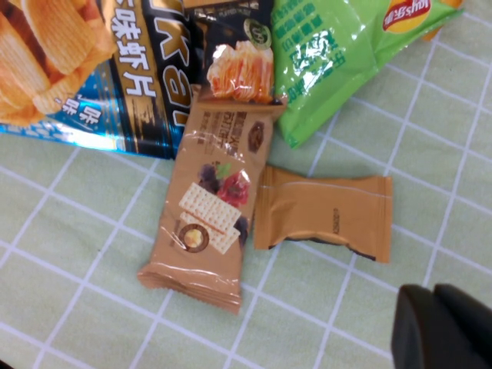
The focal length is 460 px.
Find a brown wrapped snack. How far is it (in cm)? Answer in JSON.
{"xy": [323, 214], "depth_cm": 27.6}
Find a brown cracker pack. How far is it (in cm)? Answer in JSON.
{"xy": [211, 207], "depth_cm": 27.1}
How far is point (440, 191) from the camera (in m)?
0.318
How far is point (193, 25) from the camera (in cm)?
30.0
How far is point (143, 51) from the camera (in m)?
0.283
